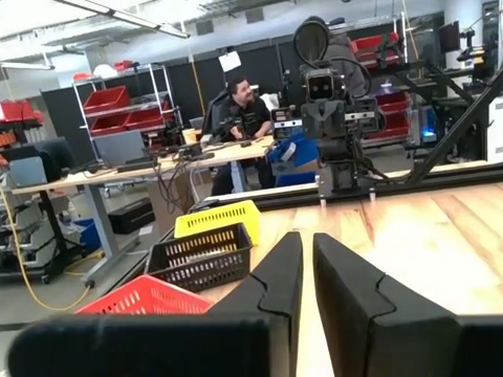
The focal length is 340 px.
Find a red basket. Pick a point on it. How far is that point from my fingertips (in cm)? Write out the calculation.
Where the fingertips would meet: at (308, 251), depth ≈ 11.0 cm
Red basket: at (105, 100), depth ≈ 441.6 cm
Forward = object depth − fingertip depth = 441.6 − 11.0 = 430.6 cm
Right of the fingertips ≈ -226.4 cm
Down from the fingertips ≈ -122.2 cm
Total distance = √(forward² + right² + down²) = √(430.6² + (-226.4)² + (-122.2)²) = 501.6 cm
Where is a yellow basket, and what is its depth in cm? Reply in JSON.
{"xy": [238, 213], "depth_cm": 68.7}
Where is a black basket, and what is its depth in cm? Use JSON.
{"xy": [201, 261], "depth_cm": 47.5}
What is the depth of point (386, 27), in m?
4.211
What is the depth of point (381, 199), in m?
0.722
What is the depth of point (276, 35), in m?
4.339
